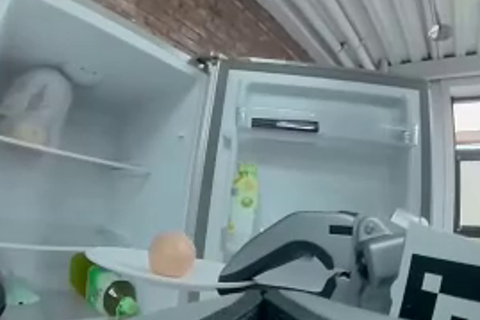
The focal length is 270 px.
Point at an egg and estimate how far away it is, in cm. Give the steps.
Pixel: (170, 251)
Endpoints: (148, 254), (195, 254)
Apparent size = 195 − 148 = 47 px
True size ≈ 3.8 cm
Distance = focal length × true size ÷ apparent size = 270 × 3.8 ÷ 47 = 21.8 cm
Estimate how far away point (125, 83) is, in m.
0.644
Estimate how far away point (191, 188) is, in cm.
55.9
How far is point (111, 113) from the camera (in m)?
0.819
